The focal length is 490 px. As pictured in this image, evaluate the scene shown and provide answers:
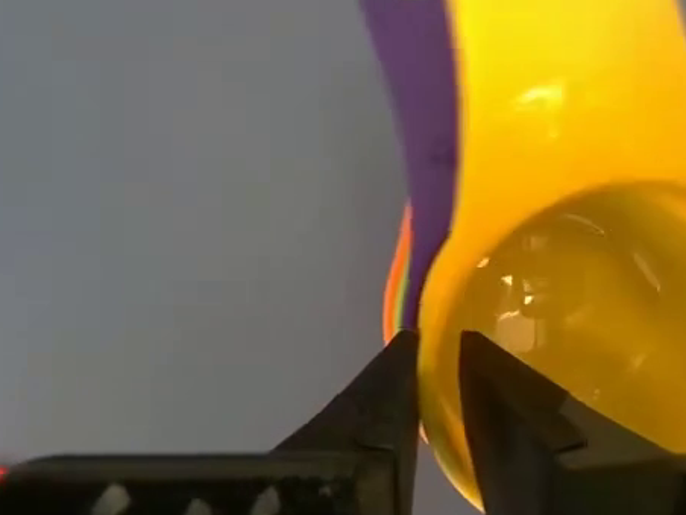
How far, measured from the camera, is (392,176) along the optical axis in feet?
0.51

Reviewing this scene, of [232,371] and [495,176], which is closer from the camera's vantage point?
[495,176]

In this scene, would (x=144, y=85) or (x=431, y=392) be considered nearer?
(x=431, y=392)

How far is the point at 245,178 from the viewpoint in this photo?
157mm

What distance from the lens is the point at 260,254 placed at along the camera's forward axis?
6.06 inches

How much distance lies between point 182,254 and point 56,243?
38mm

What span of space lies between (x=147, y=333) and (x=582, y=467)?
133 mm

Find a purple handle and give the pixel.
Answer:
[422, 126]

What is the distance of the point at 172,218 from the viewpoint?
0.514ft

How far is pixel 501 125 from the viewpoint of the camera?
0.285ft

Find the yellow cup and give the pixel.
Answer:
(619, 277)

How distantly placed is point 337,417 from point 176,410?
98mm

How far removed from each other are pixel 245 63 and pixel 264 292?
7.3cm

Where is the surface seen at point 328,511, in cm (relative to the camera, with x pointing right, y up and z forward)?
(-0.1, -1.9, 3.6)

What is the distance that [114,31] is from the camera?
16.5cm

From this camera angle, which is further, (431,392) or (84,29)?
(84,29)

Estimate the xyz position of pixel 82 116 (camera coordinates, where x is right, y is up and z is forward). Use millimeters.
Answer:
(-80, 44, 162)

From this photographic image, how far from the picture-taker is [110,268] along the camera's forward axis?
0.16m

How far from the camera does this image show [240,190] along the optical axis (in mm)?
157
